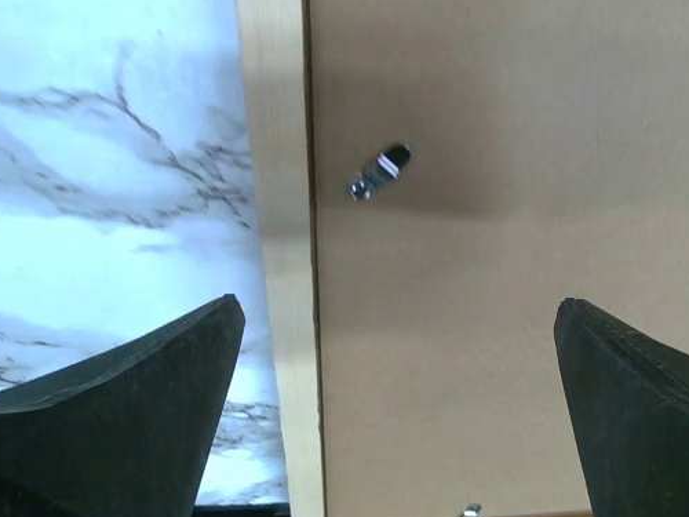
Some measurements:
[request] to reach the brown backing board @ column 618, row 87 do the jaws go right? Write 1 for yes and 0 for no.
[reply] 1
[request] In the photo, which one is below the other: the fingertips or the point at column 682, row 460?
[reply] The point at column 682, row 460.
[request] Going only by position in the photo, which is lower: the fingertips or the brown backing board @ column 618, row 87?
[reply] The fingertips.
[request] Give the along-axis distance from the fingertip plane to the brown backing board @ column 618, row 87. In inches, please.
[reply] 2.3 in.
